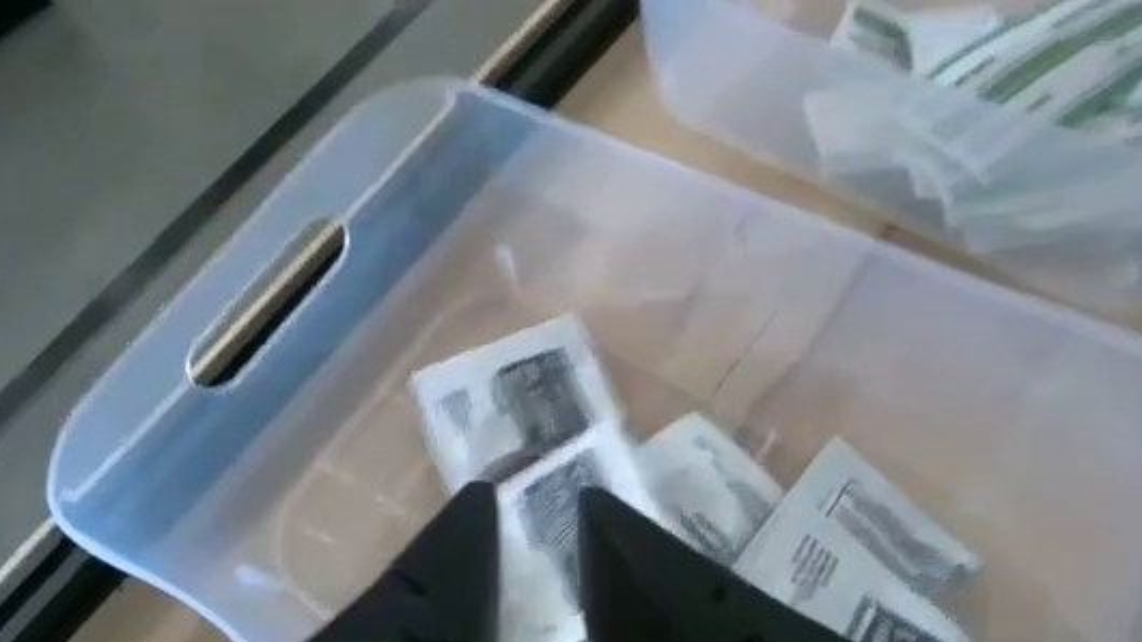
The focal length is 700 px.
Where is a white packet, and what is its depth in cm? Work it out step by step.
Location: (716, 487)
Edge pixels: (652, 437), (754, 533)
Apparent span = sqrt((754 - 652)^2 + (533 - 437)^2) = 140 px
True span ≈ 3.3 cm
Depth = focal length * true span / apparent span = 700 * 3.3 / 140 = 16.5 cm
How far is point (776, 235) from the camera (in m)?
0.230
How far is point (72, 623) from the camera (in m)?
0.218
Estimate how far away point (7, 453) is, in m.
1.350
